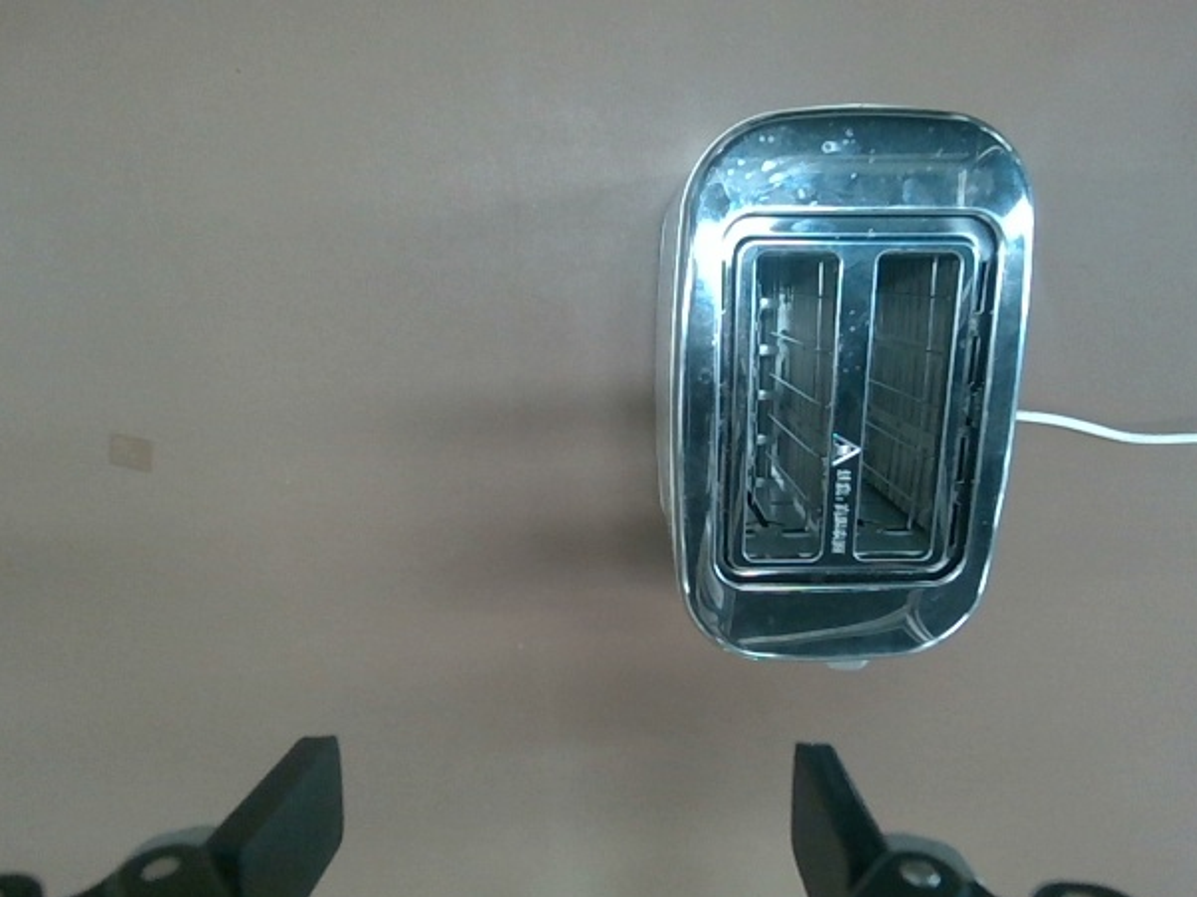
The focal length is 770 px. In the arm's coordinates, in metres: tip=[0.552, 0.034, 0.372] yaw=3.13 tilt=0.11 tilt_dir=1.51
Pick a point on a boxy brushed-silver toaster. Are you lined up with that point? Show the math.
Boxy brushed-silver toaster: pixel (848, 247)
Where the gripper would land: (606, 442)
Error right in the image ~ 0.108 m
Error up in the image ~ 0.116 m
Image right, in the arm's axes = (cos(yaw), sin(yaw)) = (cos(3.13), sin(3.13)) = (-1.000, 0.012)
Image up, in the arm's axes = (-sin(yaw), cos(yaw)) = (-0.012, -1.000)
Move = error right * image right + error up * image up = 0.108 * (-1.000, 0.012) + 0.116 * (-0.012, -1.000) = (-0.109, -0.115) m
New position = tip + move = (0.552, 0.034) + (-0.109, -0.115) = (0.443, -0.081) m
Distance to move = sqrt((-0.109)**2 + (-0.115)**2) = 0.158 m
Lined up (within 0.02 m)? 0.158 >= 0.02, so no
